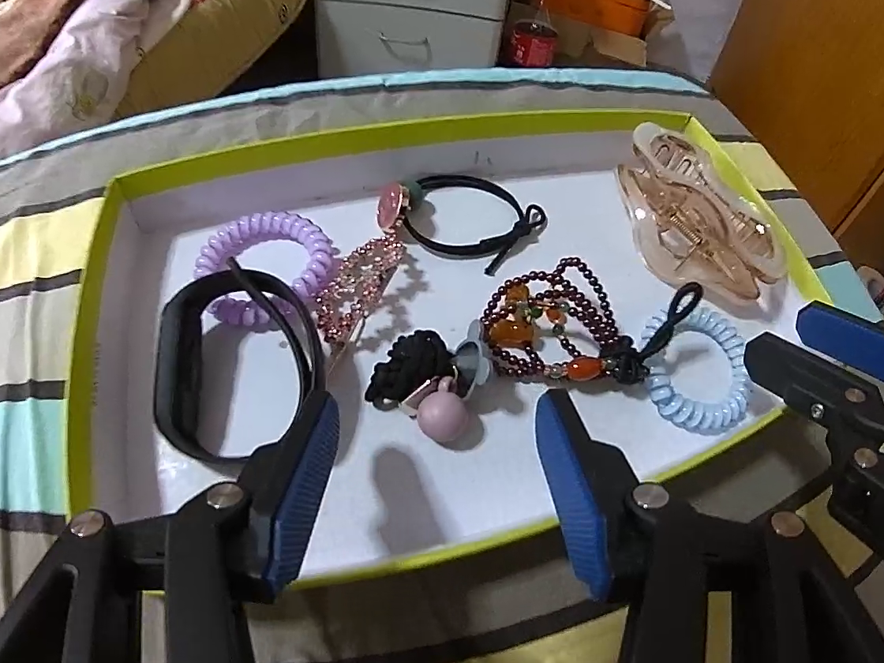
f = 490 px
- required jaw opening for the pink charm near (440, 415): 0.6 inches.
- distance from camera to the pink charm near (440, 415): 5.5 inches.
